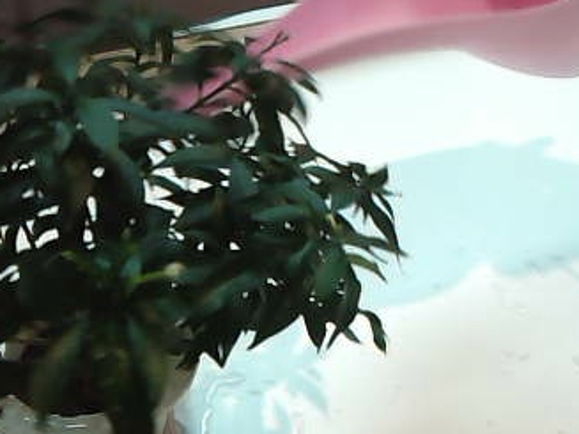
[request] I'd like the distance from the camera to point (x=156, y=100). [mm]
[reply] Approximately 276 mm.
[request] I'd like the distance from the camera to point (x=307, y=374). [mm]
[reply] Approximately 545 mm.
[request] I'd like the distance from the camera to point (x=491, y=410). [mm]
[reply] Approximately 529 mm.
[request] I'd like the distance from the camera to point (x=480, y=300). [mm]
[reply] Approximately 601 mm.
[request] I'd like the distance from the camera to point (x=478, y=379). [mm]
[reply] Approximately 546 mm.
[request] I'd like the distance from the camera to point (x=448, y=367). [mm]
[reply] Approximately 553 mm.
